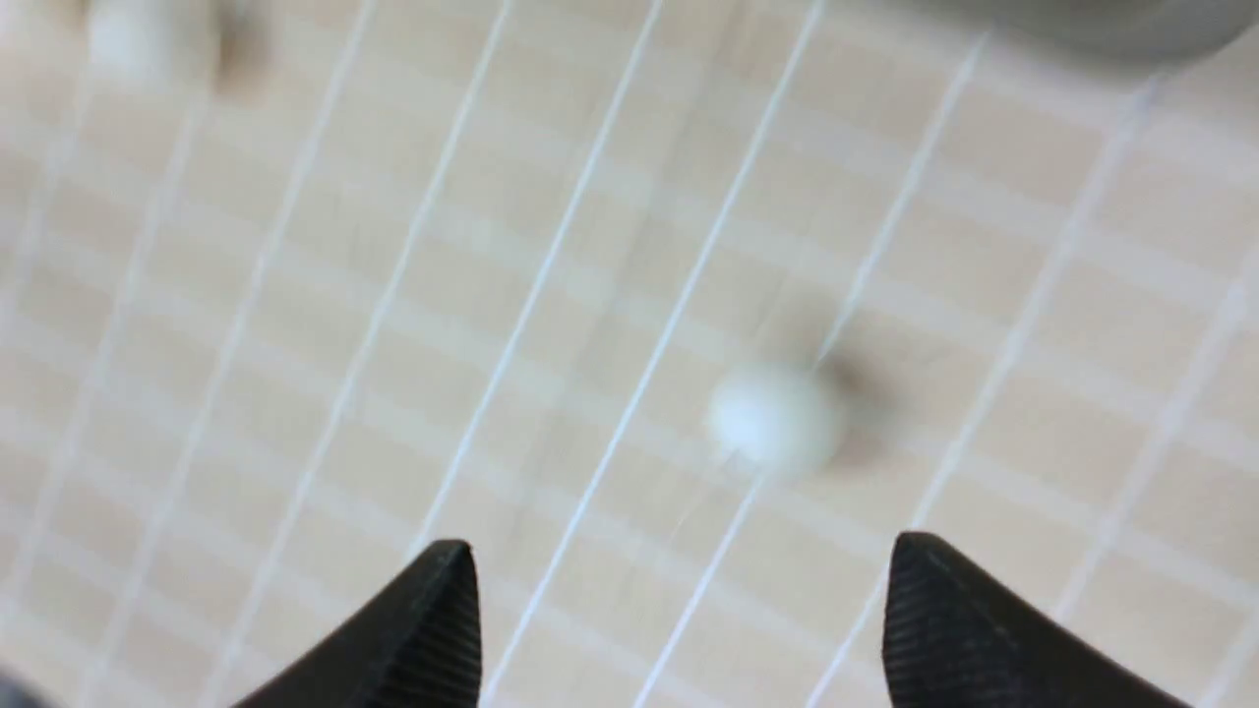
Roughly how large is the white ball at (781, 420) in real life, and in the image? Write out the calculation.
True size ≈ 4.3 cm
Opposite edges: (709, 410), (846, 429)
Apparent size = √((846 - 709)² + (429 - 410)²) = 138 px
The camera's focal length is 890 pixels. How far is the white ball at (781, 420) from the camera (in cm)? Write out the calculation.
Distance from the camera = focal length · true size / apparent size = 890 · 4.3 / 138 = 27.7 cm
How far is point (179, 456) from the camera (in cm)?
33.1
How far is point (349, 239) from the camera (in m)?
0.308
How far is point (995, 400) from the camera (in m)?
0.266
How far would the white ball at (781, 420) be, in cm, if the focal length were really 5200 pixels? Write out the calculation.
Distance from the camera = focal length · true size / apparent size = 5200 · 4.3 / 138 = 162.0 cm
